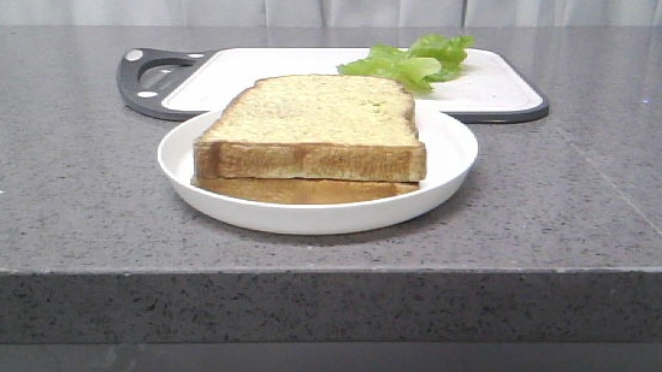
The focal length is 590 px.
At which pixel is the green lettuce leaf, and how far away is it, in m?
(439, 57), 0.537 m
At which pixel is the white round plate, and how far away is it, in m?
(450, 149), 0.372 m
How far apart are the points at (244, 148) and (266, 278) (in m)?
0.067
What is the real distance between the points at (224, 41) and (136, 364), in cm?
63.2
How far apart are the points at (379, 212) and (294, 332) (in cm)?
6.8
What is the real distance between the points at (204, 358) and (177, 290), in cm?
5.7
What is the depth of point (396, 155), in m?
0.285
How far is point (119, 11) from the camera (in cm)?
85.4
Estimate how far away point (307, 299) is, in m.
0.265
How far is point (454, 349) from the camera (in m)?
0.302
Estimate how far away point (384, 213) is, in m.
0.275
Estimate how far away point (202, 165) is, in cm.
28.9
